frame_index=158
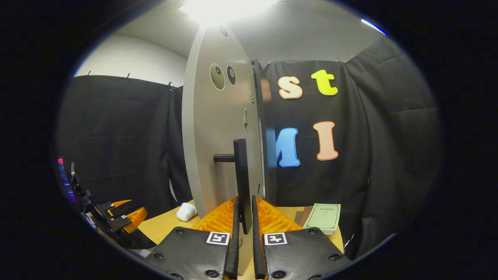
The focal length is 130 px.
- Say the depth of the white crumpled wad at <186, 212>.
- 61.8 cm
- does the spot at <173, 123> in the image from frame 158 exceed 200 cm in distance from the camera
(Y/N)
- N
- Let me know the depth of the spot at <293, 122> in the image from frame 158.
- 81.4 cm
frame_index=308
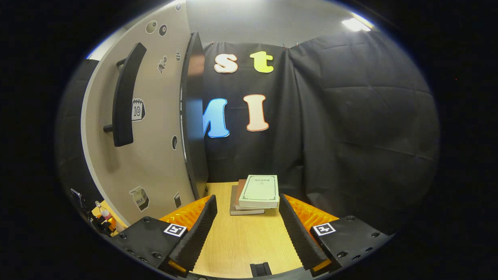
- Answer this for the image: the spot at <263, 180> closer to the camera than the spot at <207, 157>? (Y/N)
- Y
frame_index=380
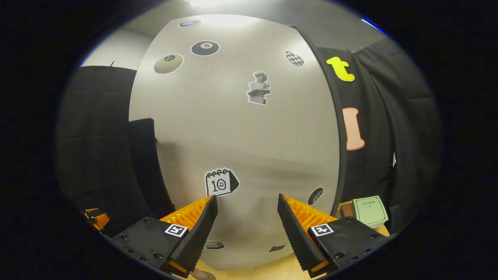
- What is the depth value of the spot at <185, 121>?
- 14.9 cm
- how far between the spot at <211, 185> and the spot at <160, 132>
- 10.5 cm
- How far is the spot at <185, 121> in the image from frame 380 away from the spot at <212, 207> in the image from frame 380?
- 12.3 cm
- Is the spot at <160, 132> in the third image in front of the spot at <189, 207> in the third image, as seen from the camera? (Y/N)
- N
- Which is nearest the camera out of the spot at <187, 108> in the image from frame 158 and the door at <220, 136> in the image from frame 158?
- the spot at <187, 108> in the image from frame 158
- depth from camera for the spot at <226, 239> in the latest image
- 15.2 cm
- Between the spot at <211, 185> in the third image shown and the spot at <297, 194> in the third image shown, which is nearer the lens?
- the spot at <211, 185> in the third image shown
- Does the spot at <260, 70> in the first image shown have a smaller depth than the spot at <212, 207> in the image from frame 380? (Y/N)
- N
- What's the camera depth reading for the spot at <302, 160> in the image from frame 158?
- 78.9 cm
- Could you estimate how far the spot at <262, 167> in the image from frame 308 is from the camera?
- 90.0 cm
